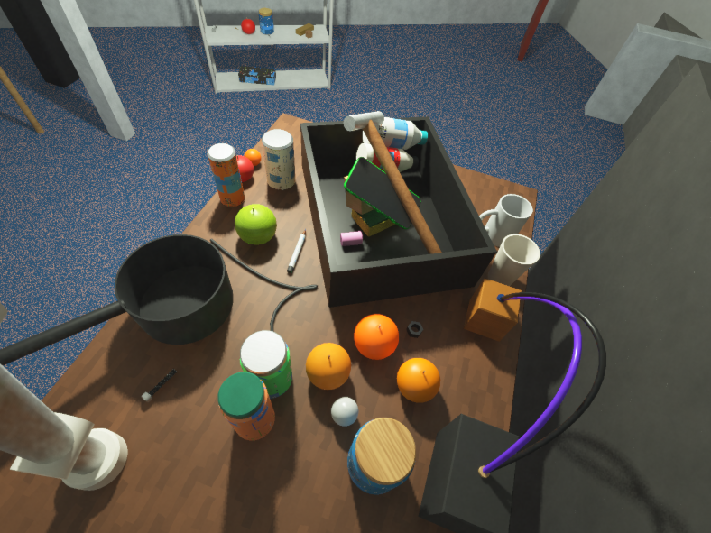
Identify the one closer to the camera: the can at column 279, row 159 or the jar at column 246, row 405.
The jar

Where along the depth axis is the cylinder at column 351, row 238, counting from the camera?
About 791 millimetres

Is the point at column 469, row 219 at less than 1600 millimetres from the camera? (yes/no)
Yes

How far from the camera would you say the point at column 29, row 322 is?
About 1284 millimetres

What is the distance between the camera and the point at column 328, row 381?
About 594 millimetres

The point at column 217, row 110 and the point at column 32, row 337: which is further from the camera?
The point at column 217, row 110

